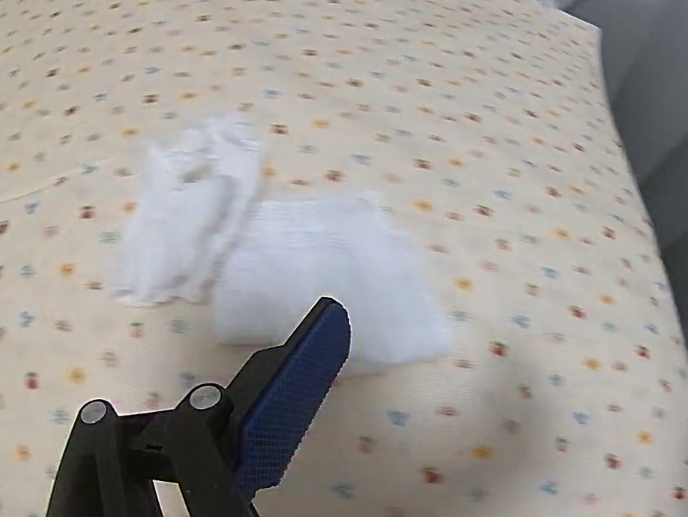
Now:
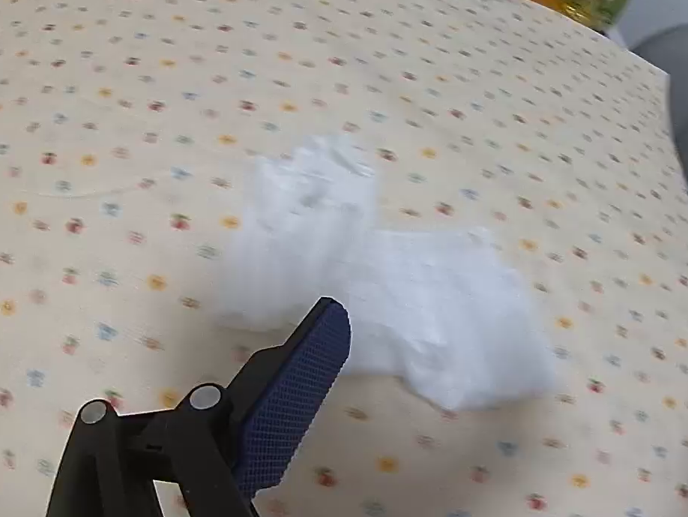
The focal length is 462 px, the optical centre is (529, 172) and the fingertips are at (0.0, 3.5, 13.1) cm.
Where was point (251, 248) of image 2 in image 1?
[142, 228]
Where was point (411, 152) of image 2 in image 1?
[303, 124]
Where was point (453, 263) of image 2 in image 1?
[338, 228]
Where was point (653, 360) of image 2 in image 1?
[572, 319]
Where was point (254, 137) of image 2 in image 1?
[154, 127]
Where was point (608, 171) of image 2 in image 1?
[523, 126]
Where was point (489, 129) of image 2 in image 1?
[389, 95]
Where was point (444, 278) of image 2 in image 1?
[327, 243]
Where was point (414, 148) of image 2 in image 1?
[307, 120]
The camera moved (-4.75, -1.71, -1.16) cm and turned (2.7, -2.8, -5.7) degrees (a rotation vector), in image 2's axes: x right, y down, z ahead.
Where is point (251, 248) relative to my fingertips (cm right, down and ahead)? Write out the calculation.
In image 1: (142, 228)
Lens distortion: too large to triangulate
Estimated depth ~ 17.5 cm
Right of the camera ~ -12.3 cm
Down from the camera ~ 3.4 cm
From the fingertips = (right, down, depth) - fingertips = (-12.3, 3.4, 17.5) - (0.0, 3.5, 13.1) = (-12.3, -0.1, 4.4) cm
Between the fingers? no
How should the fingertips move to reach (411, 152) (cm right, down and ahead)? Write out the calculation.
In image 1: (303, 124)
Lens distortion: too large to triangulate
Estimated depth ~ 26.5 cm
Right of the camera ~ -7.0 cm
Down from the camera ~ -1.1 cm
From the fingertips = (right, down, depth) - fingertips = (-7.0, -1.1, 26.5) - (0.0, 3.5, 13.1) = (-7.0, -4.6, 13.4) cm
Between the fingers? no
